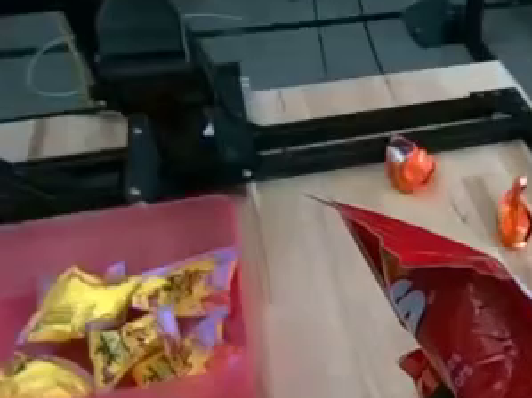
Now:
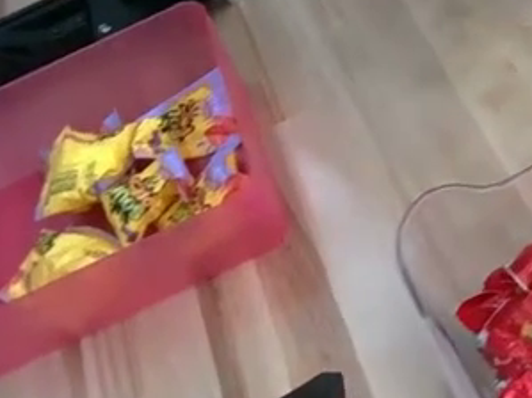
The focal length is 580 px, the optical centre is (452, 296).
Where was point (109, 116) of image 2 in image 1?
[115, 264]
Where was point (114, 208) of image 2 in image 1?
[100, 349]
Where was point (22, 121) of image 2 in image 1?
[35, 252]
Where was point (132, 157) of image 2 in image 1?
[129, 306]
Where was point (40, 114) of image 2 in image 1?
[54, 250]
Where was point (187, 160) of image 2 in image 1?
[178, 318]
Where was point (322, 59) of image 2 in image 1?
[317, 260]
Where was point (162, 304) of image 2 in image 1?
out of view
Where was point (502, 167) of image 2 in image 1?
hidden
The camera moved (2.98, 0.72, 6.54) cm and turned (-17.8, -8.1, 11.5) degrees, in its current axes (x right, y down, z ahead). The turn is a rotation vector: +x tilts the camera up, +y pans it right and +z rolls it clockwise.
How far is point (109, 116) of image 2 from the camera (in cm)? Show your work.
Match in image 1: (115, 264)
Lens distortion: small
Corrected for the turn = (115, 264) rotated by (17.8, 8.1, -11.5) degrees = (187, 145)
Shift in x = 187 − 109 = 78 px
Pixels from centre = 187 − 452 = -265 px
Depth = (focal length × move right − pixels from centre × move ahead) / shift = (580 × 2.98 − (-265) × 6.54) / 78 = (1728.4 − (-1733.1)) / 78 = 3461.5 / 78 = 44.4 cm
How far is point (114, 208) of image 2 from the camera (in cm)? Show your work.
Match in image 1: (100, 349)
Lens distortion: small
Corrected for the turn = (100, 349) rotated by (17.8, 8.1, -11.5) degrees = (202, 228)
Shift in x = 202 − 114 = 88 px
Pixels from centre = 202 − 452 = -250 px
Depth = (focal length × move right − pixels from centre × move ahead) / shift = (580 × 2.98 − (-250) × 6.54) / 88 = (1728.4 − (-1635)) / 88 = 3363.4 / 88 = 38.2 cm
